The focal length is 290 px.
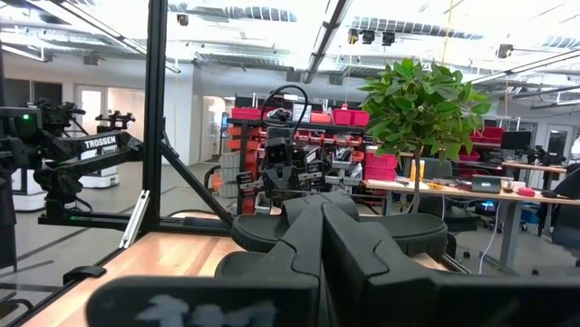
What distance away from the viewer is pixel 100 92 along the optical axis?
4.093 metres

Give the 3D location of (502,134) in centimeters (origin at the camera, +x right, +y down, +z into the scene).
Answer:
(224.5, -31.8, 306.3)

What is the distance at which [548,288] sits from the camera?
34mm

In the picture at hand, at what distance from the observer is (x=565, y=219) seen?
2.016m

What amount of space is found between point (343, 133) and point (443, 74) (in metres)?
1.681

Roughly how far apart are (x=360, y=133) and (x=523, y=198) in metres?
1.181

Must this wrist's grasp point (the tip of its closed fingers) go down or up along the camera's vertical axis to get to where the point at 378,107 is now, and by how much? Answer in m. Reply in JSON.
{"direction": "up", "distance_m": 0.121}

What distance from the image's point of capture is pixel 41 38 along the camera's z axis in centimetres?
367.0

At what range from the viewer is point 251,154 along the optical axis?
7.778ft

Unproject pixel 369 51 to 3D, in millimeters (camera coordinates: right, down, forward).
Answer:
(1021, -1482, 3797)

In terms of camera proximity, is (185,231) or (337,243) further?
(185,231)

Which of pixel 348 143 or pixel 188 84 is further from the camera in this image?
pixel 188 84

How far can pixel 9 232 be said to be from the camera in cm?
179.6

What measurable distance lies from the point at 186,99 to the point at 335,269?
4677 millimetres

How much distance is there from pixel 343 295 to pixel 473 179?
241.1cm

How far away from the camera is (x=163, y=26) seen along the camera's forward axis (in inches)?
26.72

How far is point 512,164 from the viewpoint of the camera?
109.77 inches

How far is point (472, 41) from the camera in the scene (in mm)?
3518

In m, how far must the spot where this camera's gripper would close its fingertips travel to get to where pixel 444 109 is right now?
0.445

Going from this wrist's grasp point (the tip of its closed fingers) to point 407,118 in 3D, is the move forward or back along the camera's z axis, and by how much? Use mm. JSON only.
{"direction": "forward", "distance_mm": 384}

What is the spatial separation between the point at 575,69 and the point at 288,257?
209.25 inches

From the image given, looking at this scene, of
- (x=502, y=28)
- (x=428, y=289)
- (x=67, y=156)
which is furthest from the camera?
(x=502, y=28)

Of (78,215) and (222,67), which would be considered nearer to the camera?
(78,215)

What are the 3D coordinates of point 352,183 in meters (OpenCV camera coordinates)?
(0.450, 0.132, 2.126)

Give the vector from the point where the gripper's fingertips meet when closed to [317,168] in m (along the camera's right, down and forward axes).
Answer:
(0.046, -0.011, 0.519)

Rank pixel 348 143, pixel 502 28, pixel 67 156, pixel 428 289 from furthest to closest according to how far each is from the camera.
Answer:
pixel 502 28 → pixel 348 143 → pixel 67 156 → pixel 428 289

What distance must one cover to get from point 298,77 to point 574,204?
3.468 meters
